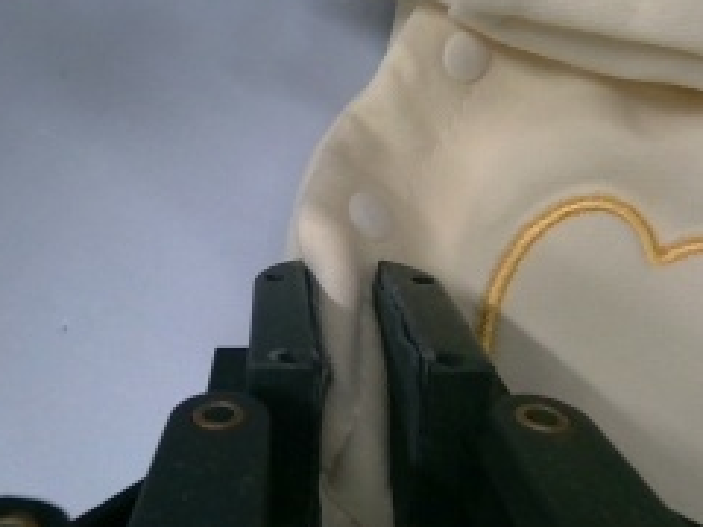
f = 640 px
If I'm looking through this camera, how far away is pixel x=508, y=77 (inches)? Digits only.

4.6

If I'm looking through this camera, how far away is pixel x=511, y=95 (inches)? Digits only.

4.6

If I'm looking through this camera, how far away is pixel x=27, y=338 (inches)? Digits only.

5.6

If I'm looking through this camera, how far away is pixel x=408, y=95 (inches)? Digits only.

4.5

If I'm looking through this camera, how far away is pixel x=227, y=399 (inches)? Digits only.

2.7

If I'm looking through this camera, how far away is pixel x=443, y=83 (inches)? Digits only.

4.6

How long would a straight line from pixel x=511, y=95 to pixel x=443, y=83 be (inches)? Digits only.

0.5

